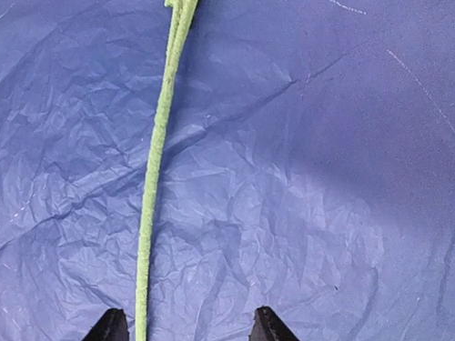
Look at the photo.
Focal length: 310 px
Prompt: alignment move for the blue paper at column 298, row 169?
(A) right by 64 mm, up by 13 mm
(B) left by 64 mm, up by 13 mm
Response: A

Prompt: Let me know the depth of the blue paper at column 298, row 169.
(A) 241 mm
(B) 84 mm
(C) 170 mm
(D) 120 mm
Response: C

